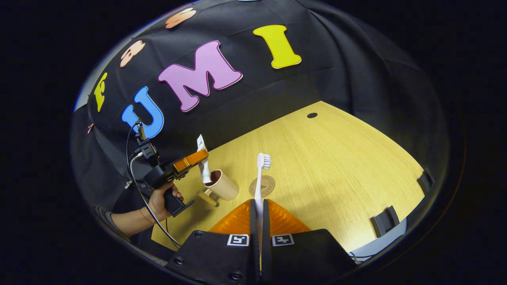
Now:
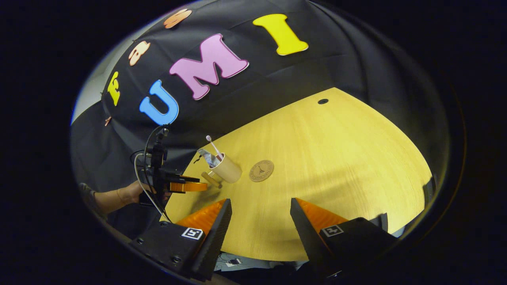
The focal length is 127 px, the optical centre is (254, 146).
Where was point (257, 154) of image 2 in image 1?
[254, 170]
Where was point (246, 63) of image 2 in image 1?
[240, 75]
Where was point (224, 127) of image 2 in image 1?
[211, 142]
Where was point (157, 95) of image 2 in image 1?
[142, 104]
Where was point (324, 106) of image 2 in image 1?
[314, 120]
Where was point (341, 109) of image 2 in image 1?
[330, 121]
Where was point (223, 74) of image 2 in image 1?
[215, 85]
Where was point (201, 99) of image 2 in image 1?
[188, 111]
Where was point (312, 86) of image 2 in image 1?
[300, 100]
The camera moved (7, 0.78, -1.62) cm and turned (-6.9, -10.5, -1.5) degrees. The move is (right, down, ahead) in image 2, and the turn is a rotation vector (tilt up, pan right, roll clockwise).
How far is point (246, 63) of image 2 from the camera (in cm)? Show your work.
In image 1: (240, 75)
Lens distortion: too large to triangulate
Estimated depth ≈ 49.4 cm
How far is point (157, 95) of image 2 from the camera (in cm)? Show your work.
In image 1: (142, 104)
Lens distortion: too large to triangulate
Estimated depth ≈ 55.8 cm
